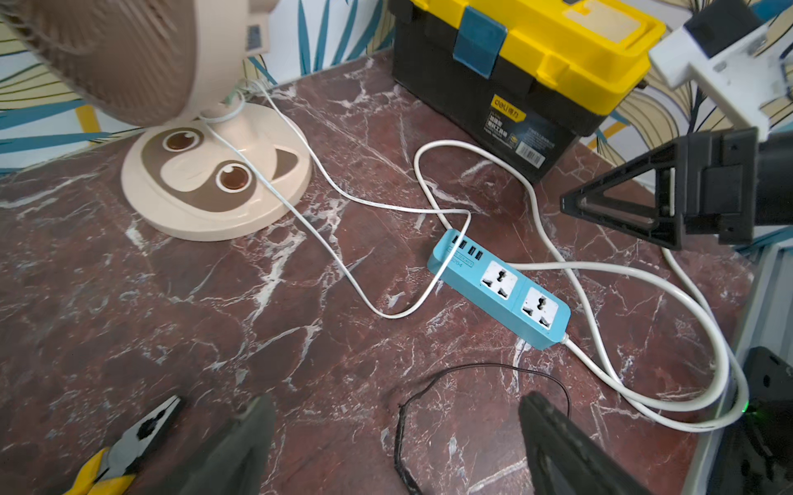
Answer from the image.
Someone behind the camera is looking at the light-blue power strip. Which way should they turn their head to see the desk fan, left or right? left
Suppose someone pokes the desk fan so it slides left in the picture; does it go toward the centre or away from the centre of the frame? away from the centre
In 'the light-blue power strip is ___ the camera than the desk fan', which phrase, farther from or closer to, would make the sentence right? farther from
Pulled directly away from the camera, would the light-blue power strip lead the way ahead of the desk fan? yes
